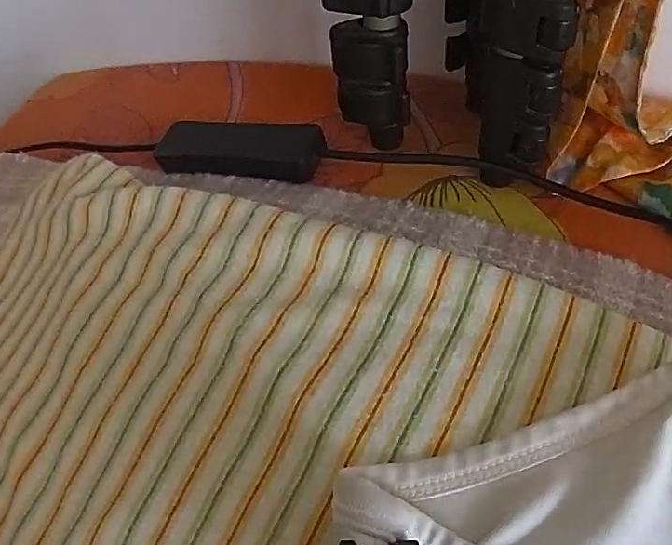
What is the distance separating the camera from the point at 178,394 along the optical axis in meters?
0.151

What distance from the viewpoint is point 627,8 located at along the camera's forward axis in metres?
0.134

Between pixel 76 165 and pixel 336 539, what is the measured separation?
183mm

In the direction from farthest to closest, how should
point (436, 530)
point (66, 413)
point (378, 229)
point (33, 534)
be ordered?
point (378, 229) > point (66, 413) > point (33, 534) > point (436, 530)

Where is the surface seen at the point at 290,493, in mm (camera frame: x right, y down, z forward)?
(-11, 52, 129)

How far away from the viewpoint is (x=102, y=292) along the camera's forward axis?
18.0 centimetres

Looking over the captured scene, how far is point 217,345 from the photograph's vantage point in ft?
0.519

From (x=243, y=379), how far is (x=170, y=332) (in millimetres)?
30

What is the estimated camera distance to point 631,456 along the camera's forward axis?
0.111m

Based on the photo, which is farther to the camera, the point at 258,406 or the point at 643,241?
the point at 643,241

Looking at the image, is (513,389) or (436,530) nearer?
(436,530)

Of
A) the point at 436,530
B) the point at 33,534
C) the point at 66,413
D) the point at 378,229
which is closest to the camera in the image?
the point at 436,530

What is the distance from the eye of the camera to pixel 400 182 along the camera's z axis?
0.198 metres

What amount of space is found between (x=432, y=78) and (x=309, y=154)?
0.250 feet

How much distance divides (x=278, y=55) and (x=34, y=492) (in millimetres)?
220

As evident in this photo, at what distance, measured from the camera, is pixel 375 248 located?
0.168 m

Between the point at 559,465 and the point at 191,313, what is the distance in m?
0.111

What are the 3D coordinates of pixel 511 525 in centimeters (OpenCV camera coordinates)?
(3.8, 5.3, 10.9)

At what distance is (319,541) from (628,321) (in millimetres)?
101

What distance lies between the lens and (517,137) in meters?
0.170

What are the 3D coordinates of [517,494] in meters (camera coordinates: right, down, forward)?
(0.041, 0.048, 0.115)

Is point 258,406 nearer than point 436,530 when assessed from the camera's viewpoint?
No

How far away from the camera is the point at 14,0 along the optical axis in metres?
0.293
